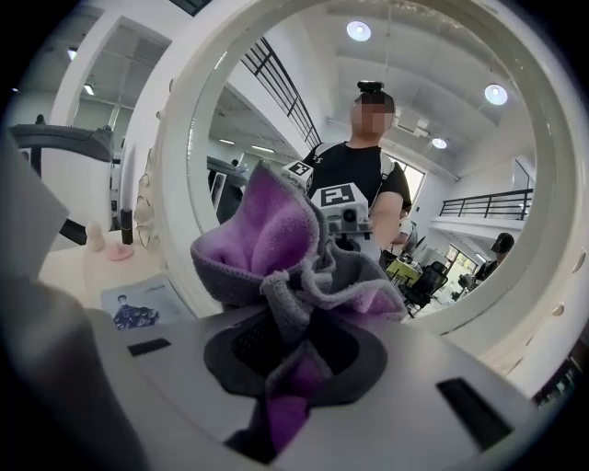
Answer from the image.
- Need depth of the cloth located at 268,240 from the camera.
- 100 millimeters
- Estimate depth: the point at 329,168.
- 504 millimeters
- Between the point at 194,157 and the cloth located at 268,240, what's the distance?
- 169 millimeters
- I want to know how far the point at 295,325 is from the camera.
- 77 millimeters
- What is the depth value of the point at 354,155?
- 475 millimeters
